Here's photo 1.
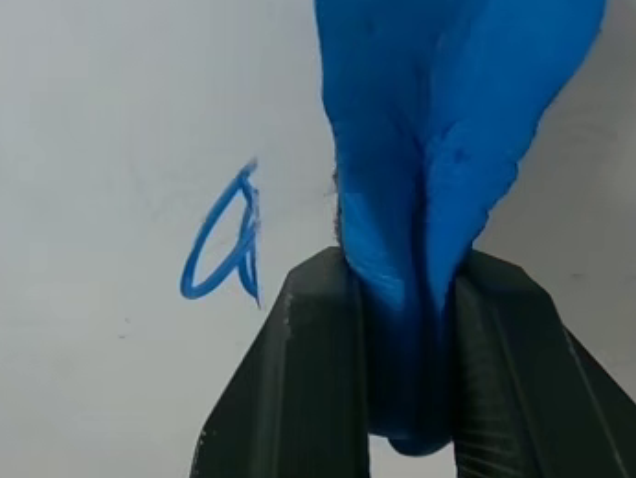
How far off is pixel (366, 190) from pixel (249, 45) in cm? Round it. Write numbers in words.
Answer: three centimetres
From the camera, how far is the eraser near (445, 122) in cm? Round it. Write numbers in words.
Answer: nine centimetres
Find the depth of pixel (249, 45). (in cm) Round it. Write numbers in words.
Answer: eleven centimetres
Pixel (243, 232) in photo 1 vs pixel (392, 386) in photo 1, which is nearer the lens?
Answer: pixel (392, 386) in photo 1
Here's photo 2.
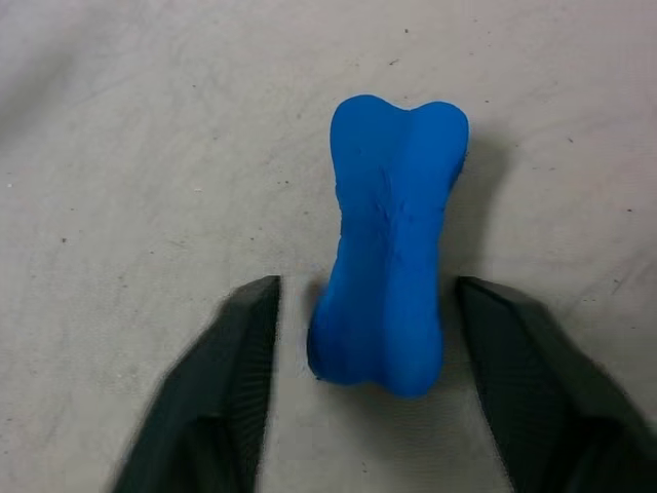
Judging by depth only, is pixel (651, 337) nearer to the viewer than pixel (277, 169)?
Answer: yes
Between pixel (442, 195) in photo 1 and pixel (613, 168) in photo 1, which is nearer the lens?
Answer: pixel (442, 195) in photo 1
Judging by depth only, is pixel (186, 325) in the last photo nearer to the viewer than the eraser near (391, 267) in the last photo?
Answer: no
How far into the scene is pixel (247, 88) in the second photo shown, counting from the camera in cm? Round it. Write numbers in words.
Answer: fourteen centimetres
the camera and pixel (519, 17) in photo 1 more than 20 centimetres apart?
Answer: no
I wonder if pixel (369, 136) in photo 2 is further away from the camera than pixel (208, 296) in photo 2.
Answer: no
